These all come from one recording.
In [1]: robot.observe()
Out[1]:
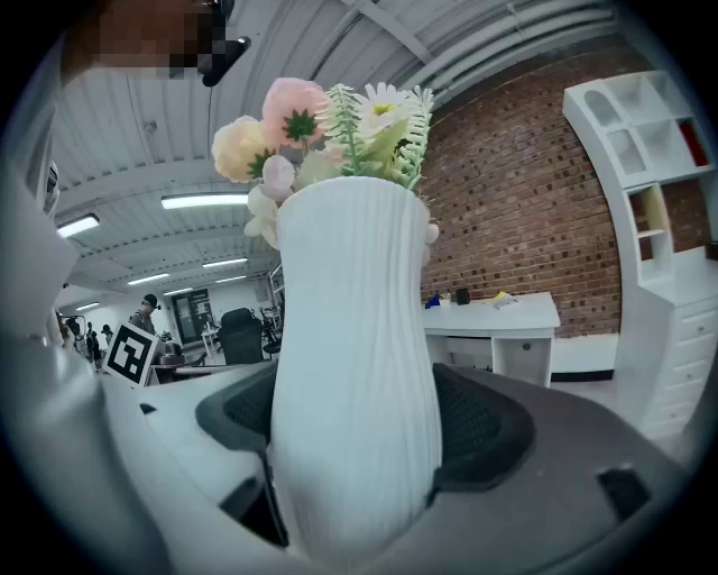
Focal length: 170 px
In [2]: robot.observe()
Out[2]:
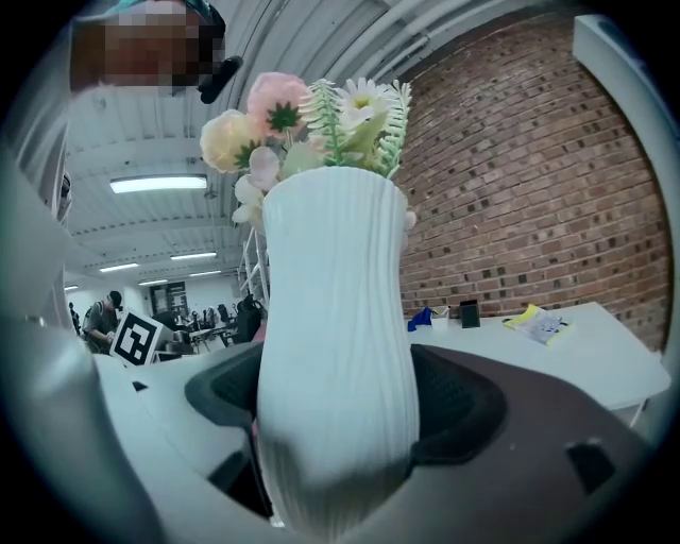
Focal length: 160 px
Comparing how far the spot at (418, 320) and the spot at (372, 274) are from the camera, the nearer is the spot at (372, 274).
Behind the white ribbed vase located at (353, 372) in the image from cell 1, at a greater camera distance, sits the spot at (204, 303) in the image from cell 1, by 411.3 centimetres.
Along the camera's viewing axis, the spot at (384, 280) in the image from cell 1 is 6.0 centimetres out.
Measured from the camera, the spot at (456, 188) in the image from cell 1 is 120.8 centimetres away.
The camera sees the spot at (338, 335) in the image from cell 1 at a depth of 5.4 centimetres.
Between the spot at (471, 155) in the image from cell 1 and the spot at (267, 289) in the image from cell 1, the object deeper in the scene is the spot at (267, 289) in the image from cell 1.
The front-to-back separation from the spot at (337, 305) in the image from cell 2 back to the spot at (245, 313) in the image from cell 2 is 123.2 centimetres.
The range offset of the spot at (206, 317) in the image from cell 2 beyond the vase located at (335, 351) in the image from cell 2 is 369.1 centimetres.
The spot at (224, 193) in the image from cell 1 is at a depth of 152.3 centimetres.
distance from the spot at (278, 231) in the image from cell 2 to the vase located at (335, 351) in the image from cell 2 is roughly 5.1 centimetres
